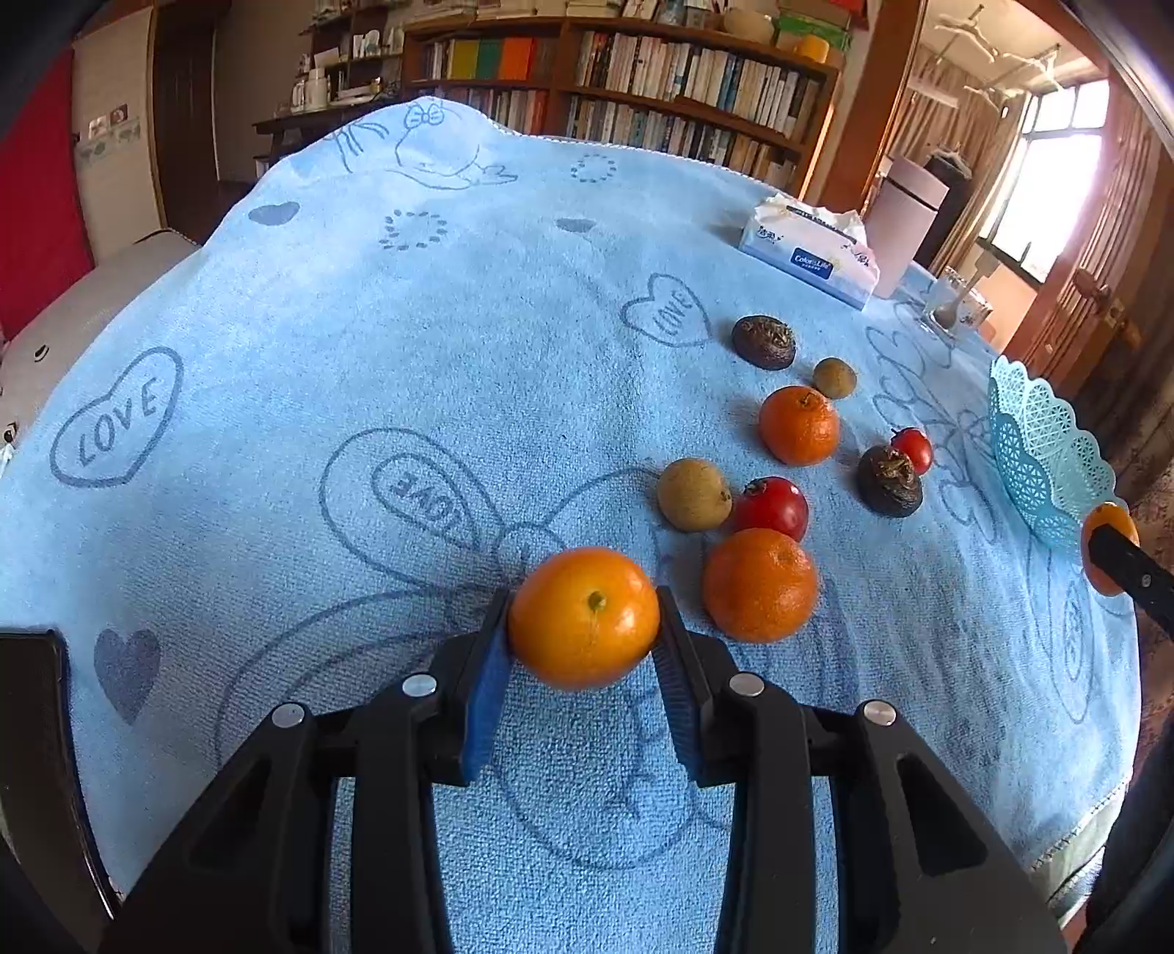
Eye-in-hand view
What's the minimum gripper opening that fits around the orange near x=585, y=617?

approx. 1.4 in

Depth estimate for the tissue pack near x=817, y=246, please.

approx. 12.2 in

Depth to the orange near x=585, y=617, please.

approx. 3.9 in

